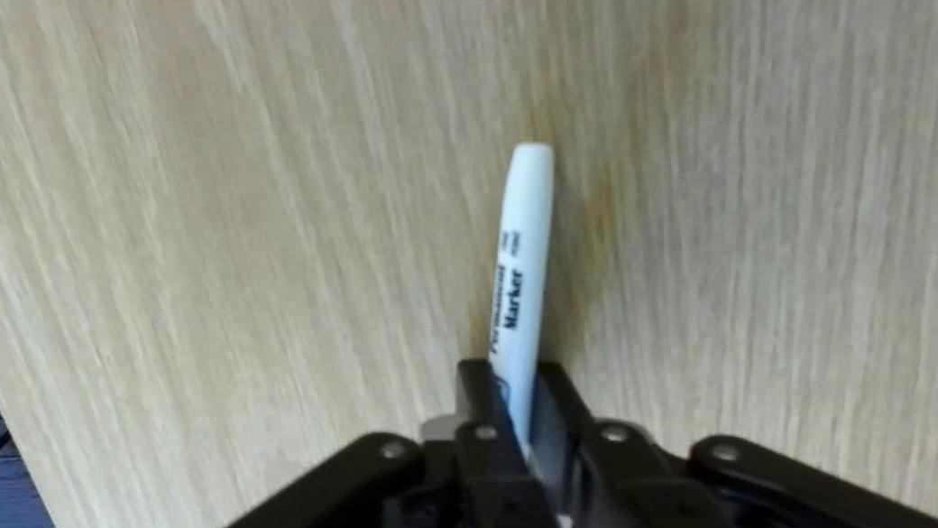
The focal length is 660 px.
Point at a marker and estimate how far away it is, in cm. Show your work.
Location: (521, 291)
Opposite edges: (494, 296), (543, 301)
Size in pixels = sqrt((543 - 494)**2 + (301 - 296)**2) = 49 px
Real size ~ 1.1 cm
Depth = focal length * real size / size in pixels = 660 * 1.1 / 49 = 14.8 cm
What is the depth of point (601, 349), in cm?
17.3
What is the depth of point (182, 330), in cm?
18.6
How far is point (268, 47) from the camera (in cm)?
15.2
